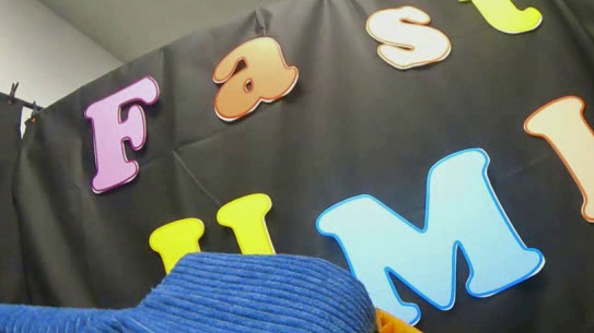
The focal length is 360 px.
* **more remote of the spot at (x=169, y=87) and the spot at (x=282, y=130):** the spot at (x=169, y=87)
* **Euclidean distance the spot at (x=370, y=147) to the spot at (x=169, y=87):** 618 mm
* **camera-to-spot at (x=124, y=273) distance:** 775 mm
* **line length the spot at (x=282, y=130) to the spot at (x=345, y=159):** 177 mm
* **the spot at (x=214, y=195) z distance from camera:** 812 mm
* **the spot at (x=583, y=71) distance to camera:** 629 mm
